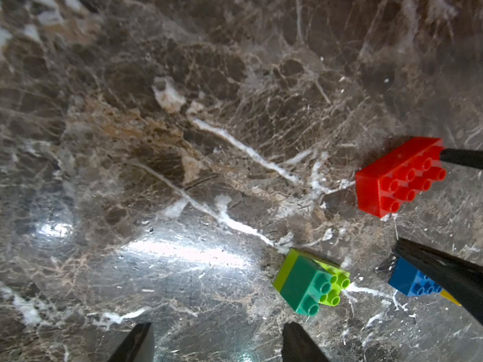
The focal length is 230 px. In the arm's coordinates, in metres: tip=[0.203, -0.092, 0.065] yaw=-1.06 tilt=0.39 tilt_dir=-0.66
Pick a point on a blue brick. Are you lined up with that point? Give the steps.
Blue brick: at (411, 282)
Spot straight below the gripper: (184, 259)
Error right in the image ≈ 0.209 m
Error up in the image ≈ -0.057 m
Image right, in the arm's axes = (cos(yaw), sin(yaw)) = (cos(-1.06), sin(-1.06)) = (0.489, -0.872)
Image up, in the arm's axes = (-sin(yaw), cos(yaw)) = (0.872, 0.489)
Move = error right * image right + error up * image up = 0.209 * (0.489, -0.872) + (-0.057) * (0.872, 0.489) = (0.052, -0.210) m
New position = tip + move = (0.203, -0.092) + (0.052, -0.210) = (0.255, -0.302) m
Length of the move = sqrt(0.052^2 + (-0.210)^2) = 0.216 m
Lined up (within 0.02 m)? 0.216 >= 0.02, so no
